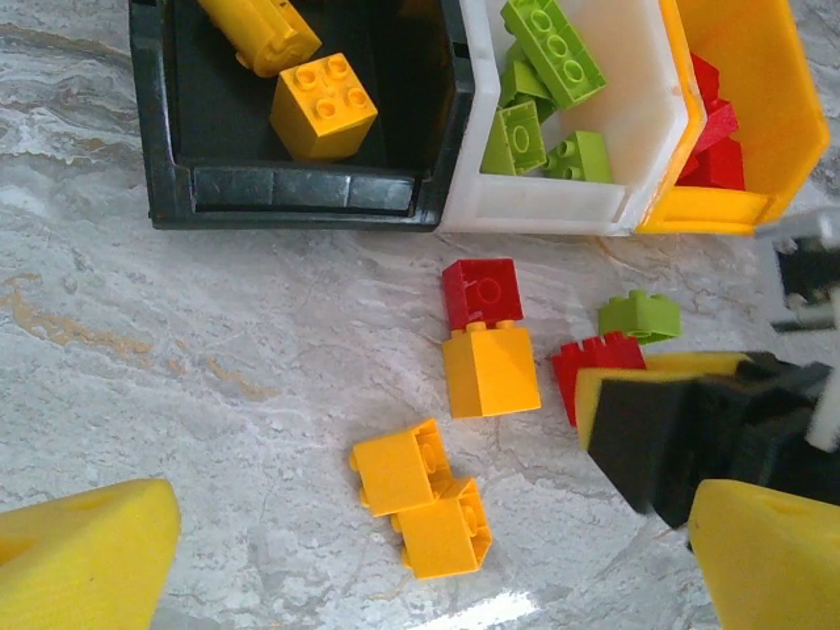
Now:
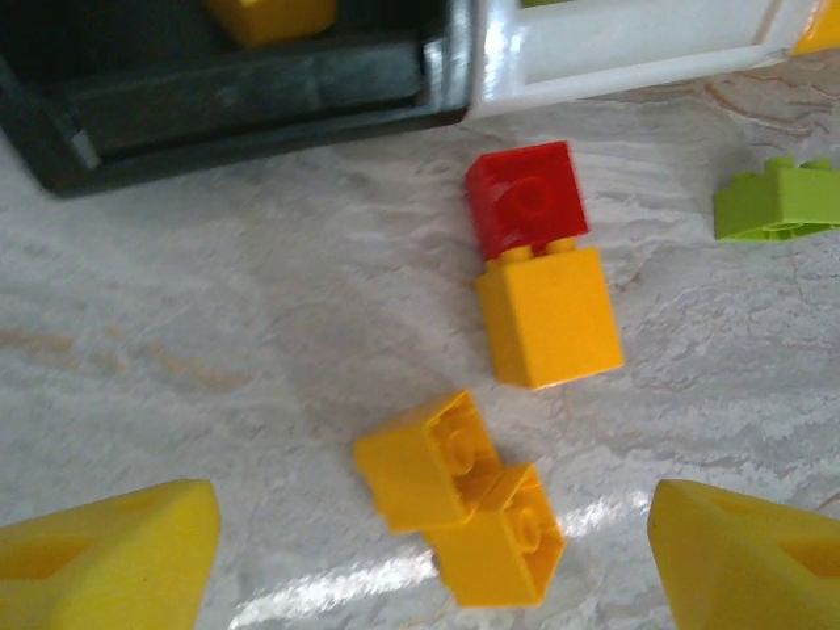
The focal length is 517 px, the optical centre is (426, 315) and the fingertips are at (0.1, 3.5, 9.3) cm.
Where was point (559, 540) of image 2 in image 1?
[488, 537]
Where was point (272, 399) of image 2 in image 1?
[292, 410]
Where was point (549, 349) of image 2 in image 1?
[495, 390]
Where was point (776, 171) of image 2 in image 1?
[635, 297]
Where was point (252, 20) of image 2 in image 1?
[315, 144]
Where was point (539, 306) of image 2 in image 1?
[491, 361]
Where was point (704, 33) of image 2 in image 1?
[584, 208]
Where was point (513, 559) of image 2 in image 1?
[463, 534]
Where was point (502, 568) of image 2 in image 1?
[454, 542]
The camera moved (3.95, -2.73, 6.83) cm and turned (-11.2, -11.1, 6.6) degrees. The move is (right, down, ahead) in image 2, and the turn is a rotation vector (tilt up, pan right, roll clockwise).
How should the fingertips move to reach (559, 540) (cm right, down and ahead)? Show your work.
Match in image 1: (488, 537)
Lens distortion: small
Without the rotation = (488, 537) rotated by (11.2, 11.1, -6.6) degrees = (606, 418)
Shift in y = 418 − 540 = -122 px
Pixels from centre = 418 − 315 = 103 px
Depth = (focal length × move down − pixels from centre × move ahead) / shift = (517 × (-2.73) − 103 × 6.83) / (-122) = (-1411.41 − 703.49) / (-122) = -2114.9 / (-122) = 17.3 cm
Right of the camera = (x − centre x) × depth / focal length = (559 − 426) × 17.3 / 517 = 4.5 cm
Down from the camera = (y − centre y) × depth / focal length = (540 − 315) × 17.3 / 517 = 7.5 cm
Offset = (right, down, depth) − fingertips = (4.5, 7.5, 17.3) − (0.1, 3.5, 9.3) = (4.4, 4.0, 8.0) cm
Between the fingers? no
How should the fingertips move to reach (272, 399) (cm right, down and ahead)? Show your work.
Match in image 1: (292, 410)
Lens distortion: small
Without the rotation = (292, 410) rotated by (11.2, 11.1, -6.6) degrees = (402, 315)
Shift in x = 402 − 272 = 130 px
Pixels from centre = 402 − 426 = -24 px
Depth = (focal length × move right − pixels from centre × move ahead) / shift = (517 × 3.95 − (-24) × 6.83) / 130 = (2042.15 − (-163.92)) / 130 = 2206.07 / 130 = 17.0 cm
Right of the camera = (x − centre x) × depth / focal length = (272 − 426) × 17.0 / 517 = -5.1 cm
Down from the camera = (y − centre y) × depth / focal length = (399 − 315) × 17.0 / 517 = 2.8 cm
Offset = (right, down, depth) − fingertips = (-5.1, 2.8, 17.0) − (0.1, 3.5, 9.3) = (-5.2, -0.7, 7.7) cm
Between the fingers? no
